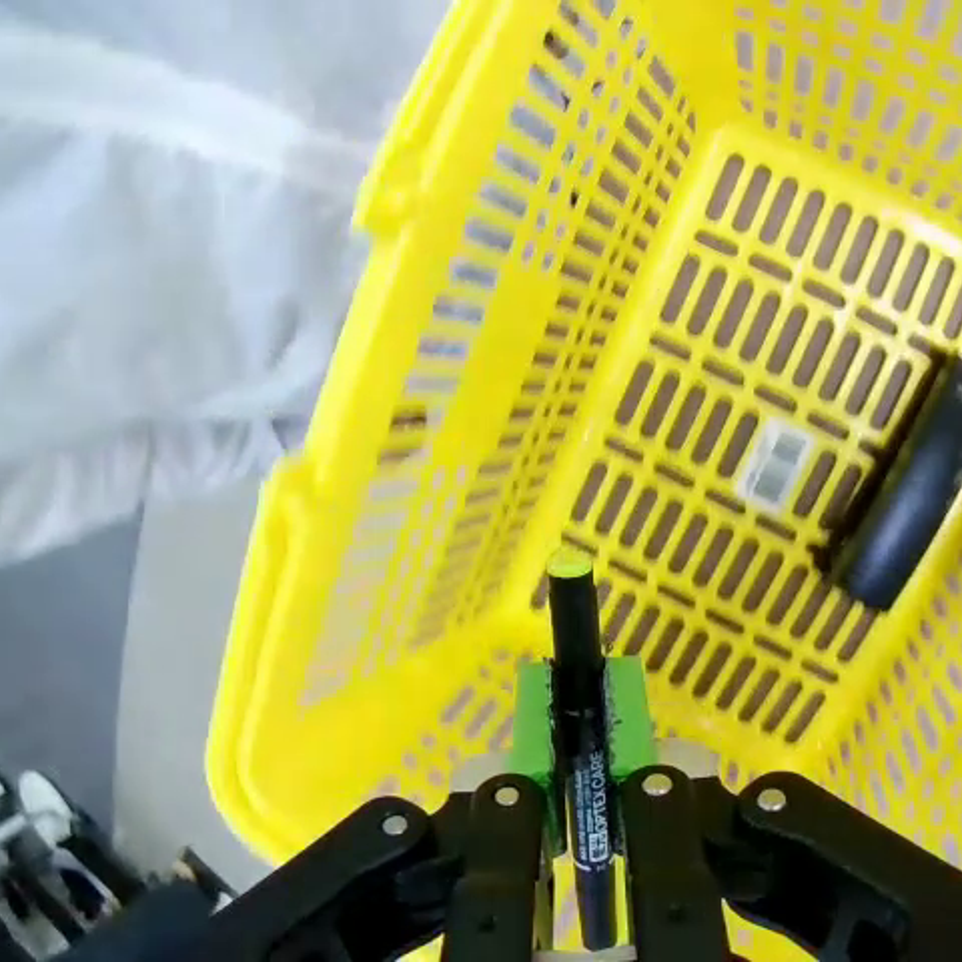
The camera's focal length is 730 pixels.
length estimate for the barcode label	4.0 cm
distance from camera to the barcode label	32.7 cm
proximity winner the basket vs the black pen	the black pen
